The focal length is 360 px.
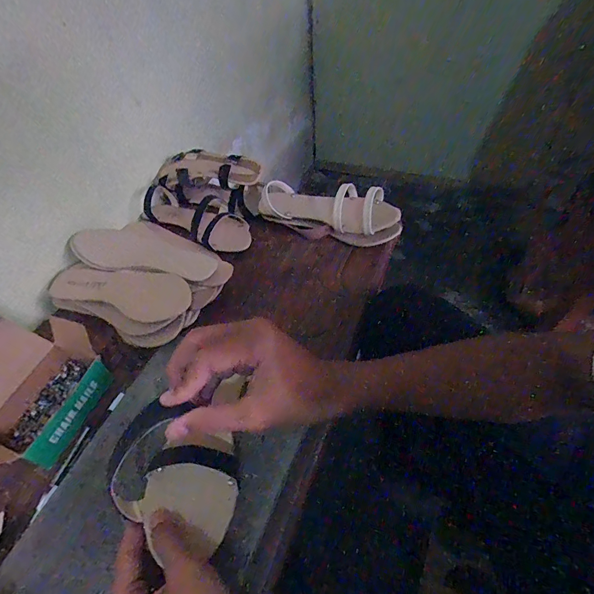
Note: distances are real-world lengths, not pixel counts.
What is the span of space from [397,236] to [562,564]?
404mm

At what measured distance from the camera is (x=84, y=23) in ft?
1.618

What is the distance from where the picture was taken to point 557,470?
0.306 m

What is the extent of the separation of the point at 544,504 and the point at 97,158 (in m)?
0.719

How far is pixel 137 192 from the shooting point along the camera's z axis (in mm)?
649

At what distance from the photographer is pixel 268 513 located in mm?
320

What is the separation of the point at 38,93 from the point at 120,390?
408 millimetres

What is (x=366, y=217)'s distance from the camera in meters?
0.529

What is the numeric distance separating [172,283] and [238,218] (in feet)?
0.599

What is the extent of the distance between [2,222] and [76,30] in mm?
287

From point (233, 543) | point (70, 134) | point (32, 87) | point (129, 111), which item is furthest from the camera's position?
point (129, 111)

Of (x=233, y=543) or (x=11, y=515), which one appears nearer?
(x=233, y=543)

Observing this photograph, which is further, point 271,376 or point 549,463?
point 549,463

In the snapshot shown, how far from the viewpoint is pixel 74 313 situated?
0.509 metres

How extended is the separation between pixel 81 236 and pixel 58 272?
0.066 meters

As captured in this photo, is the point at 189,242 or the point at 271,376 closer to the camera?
the point at 271,376

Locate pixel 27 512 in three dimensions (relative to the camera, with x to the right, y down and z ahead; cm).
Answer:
(-27.2, 21.7, 35.7)

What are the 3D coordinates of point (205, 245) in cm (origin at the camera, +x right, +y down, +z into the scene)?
(-14.9, -8.4, 57.8)

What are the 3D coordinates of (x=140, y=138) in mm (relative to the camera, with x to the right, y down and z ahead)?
(-278, -281, 631)

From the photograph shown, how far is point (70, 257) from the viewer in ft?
1.737

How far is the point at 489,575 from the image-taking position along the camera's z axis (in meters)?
0.296

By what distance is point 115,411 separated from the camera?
424 millimetres

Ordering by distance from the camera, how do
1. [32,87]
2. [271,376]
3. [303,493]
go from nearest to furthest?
[271,376] < [303,493] < [32,87]
